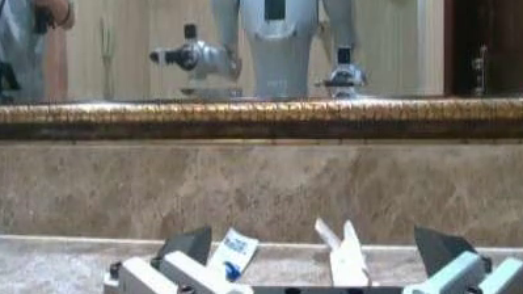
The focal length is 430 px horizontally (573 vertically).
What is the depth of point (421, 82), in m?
2.193
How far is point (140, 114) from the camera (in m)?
0.698
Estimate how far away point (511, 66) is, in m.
1.407
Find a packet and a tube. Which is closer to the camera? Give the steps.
Packet: at (342, 256), depth ≈ 58.4 cm
Tube: at (239, 251), depth ≈ 65.6 cm
Comparison: 58.4 < 65.6
Answer: packet
